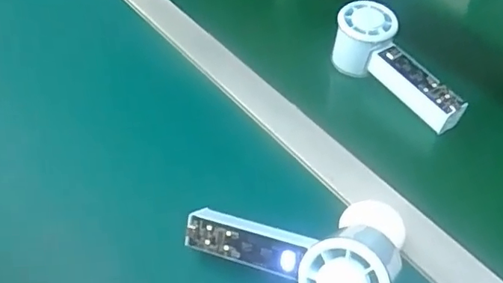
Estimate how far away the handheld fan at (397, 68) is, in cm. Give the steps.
Edge pixels: (337, 22), (467, 105)
True span ≈ 15.1 cm
Span in pixels = √((467 − 337)² + (105 − 22)²) = 154 px
Focal length ≈ 540 px
Distance = focal length × true span / span in pixels = 540 × 15.1 / 154 = 52.9 cm
